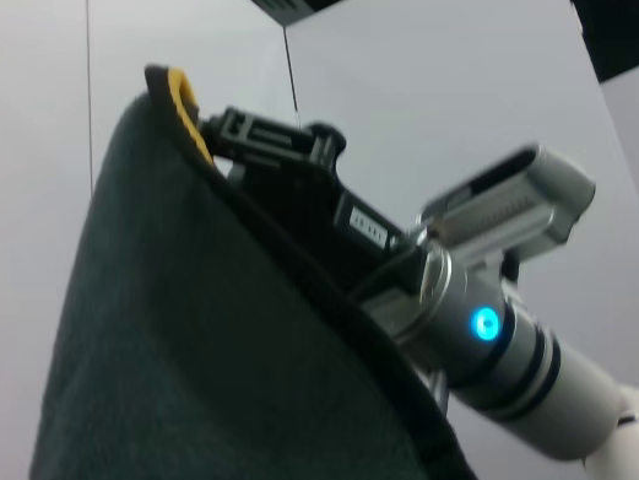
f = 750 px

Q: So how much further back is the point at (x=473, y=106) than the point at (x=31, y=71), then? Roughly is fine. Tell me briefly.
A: About 253 mm.
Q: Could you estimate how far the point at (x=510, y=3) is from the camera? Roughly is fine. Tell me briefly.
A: Somewhere near 902 mm.
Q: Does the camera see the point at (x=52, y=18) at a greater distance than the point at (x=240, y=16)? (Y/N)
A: N.
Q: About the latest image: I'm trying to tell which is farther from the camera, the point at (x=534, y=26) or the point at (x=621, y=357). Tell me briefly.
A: The point at (x=534, y=26) is the more distant one.
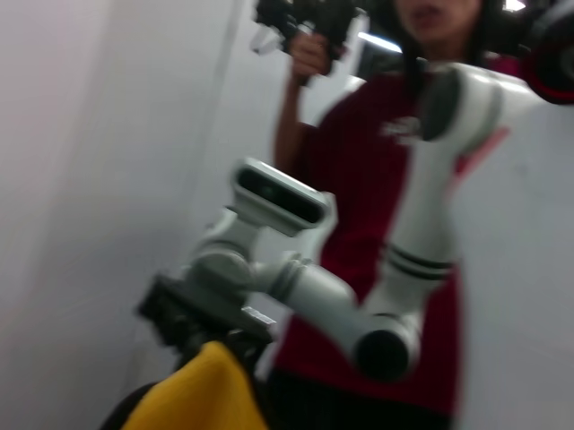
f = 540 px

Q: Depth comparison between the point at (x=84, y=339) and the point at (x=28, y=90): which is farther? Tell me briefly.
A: The point at (x=84, y=339) lies farther out.
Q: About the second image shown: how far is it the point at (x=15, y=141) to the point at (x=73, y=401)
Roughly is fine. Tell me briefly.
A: approx 394 mm
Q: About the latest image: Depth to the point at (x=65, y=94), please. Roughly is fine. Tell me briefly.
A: The point at (x=65, y=94) sits about 763 mm away.
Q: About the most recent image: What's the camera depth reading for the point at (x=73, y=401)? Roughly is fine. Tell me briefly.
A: About 827 mm from the camera.
